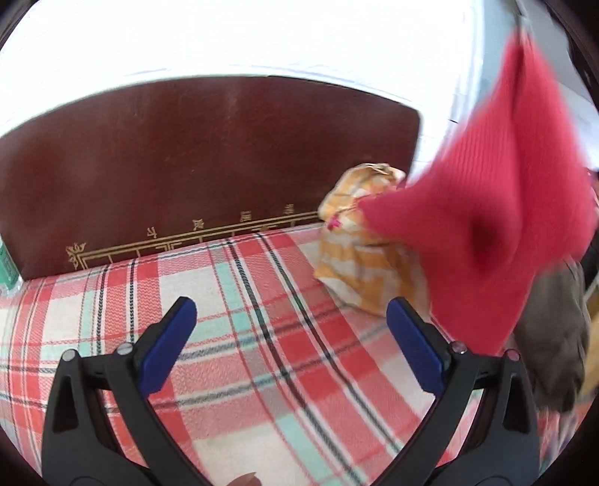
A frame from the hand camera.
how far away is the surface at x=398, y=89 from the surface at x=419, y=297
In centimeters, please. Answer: 36.0 cm
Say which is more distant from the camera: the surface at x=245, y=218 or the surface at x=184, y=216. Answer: the surface at x=245, y=218
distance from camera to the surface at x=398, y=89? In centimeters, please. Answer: 32.1 cm
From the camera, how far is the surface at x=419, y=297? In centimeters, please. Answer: 23.7 cm
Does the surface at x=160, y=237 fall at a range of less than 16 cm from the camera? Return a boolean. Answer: false
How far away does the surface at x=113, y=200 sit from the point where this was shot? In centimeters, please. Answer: 21.2 cm
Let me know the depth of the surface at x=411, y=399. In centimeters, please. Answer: 15.7 cm
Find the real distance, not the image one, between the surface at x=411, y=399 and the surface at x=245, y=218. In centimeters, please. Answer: 29.8 cm
